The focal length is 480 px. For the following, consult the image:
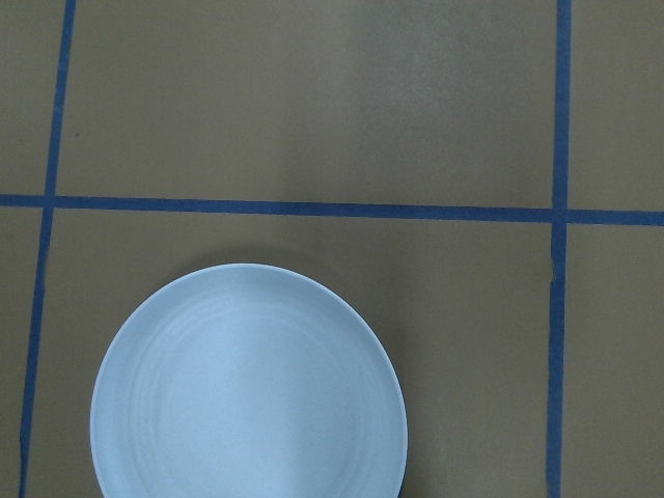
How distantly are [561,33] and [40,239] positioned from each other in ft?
1.454

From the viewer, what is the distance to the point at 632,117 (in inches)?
13.41

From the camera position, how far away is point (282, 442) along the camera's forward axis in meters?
0.356

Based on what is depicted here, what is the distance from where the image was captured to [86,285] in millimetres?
394

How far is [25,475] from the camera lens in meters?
0.389

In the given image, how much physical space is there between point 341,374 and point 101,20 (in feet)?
1.176

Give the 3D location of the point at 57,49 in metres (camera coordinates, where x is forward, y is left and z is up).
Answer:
(0.414, 0.239, 0.172)

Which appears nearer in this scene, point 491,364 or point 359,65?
point 491,364

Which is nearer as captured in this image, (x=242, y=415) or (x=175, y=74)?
(x=242, y=415)

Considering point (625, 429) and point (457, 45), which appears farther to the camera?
point (457, 45)

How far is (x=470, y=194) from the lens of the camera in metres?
0.354

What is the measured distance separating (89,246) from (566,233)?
0.372m

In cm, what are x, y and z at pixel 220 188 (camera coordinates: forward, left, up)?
(38.3, 9.0, 4.7)

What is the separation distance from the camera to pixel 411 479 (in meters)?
0.345

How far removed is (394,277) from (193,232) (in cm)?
16.4

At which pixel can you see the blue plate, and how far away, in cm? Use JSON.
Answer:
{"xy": [250, 389], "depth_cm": 36.4}

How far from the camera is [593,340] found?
1.095 feet

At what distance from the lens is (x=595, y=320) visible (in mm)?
335
